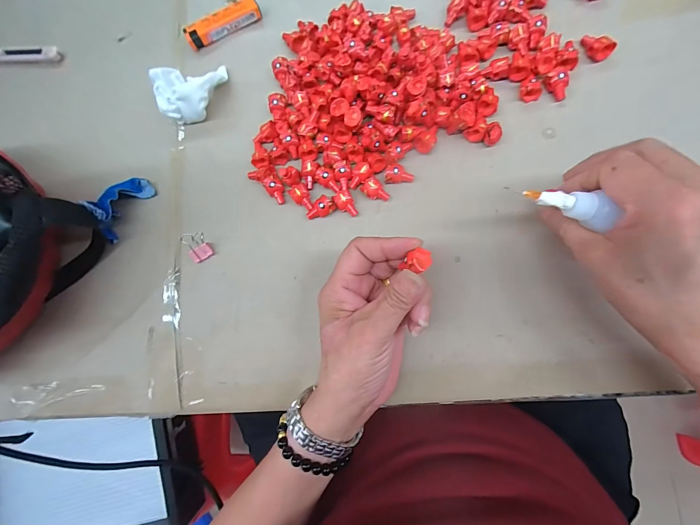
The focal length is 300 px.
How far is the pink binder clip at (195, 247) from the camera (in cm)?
27.2
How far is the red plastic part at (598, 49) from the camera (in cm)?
25.4
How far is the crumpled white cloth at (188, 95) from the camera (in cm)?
29.0
